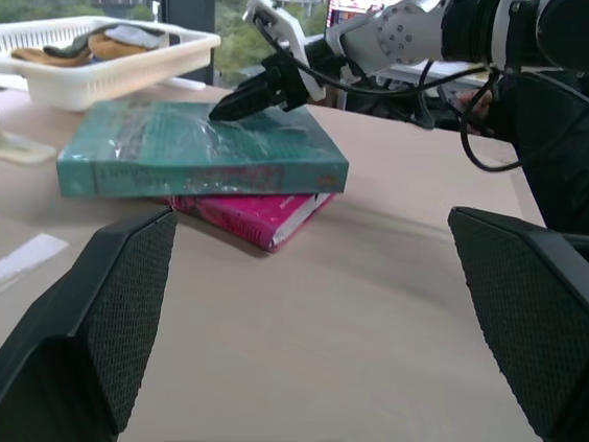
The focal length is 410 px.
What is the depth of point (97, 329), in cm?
6.2
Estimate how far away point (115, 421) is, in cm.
6.6
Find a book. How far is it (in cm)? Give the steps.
Pixel: (199, 145)
Endpoints: (64, 147), (337, 147)
Apparent span = 337 − 64 = 273 px
Physical span ≈ 23.8 cm
Depth = focal length × physical span / apparent span = 410 × 23.8 / 273 = 35.7 cm
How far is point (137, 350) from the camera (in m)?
0.076
